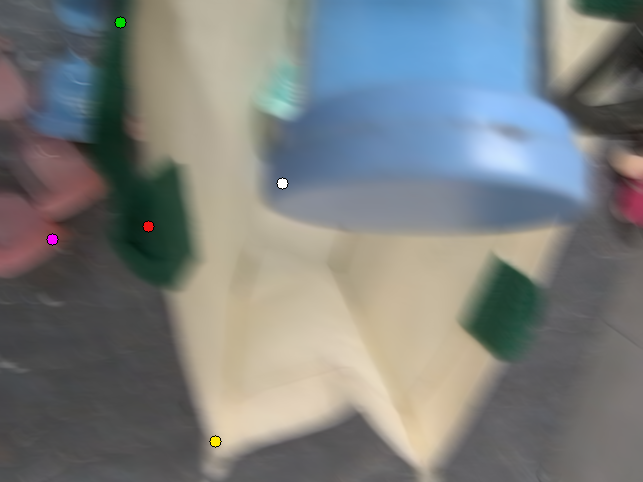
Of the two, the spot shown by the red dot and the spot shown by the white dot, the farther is the spot shown by the red dot.
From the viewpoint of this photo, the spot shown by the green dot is 15.5 cm away.
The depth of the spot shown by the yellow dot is 18.5 cm.
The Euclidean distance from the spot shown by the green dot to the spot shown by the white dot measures 12.2 cm.
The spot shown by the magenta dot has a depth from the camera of 34.4 cm.
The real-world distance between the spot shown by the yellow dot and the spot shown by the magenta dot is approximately 22.0 cm.
